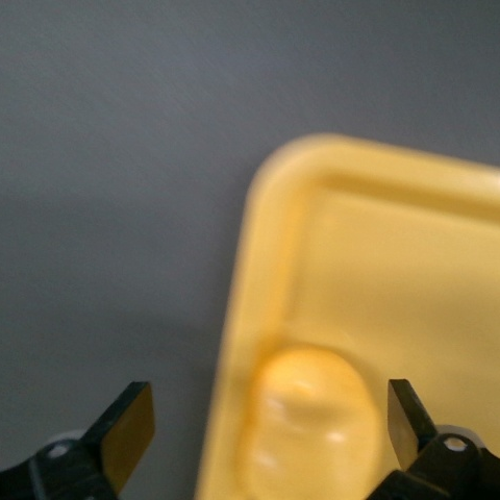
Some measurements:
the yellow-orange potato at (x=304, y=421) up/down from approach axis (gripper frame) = Down by 2.3 centimetres
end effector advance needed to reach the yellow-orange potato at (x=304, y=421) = 3.2 centimetres
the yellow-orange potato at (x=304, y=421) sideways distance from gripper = Right by 1.4 centimetres
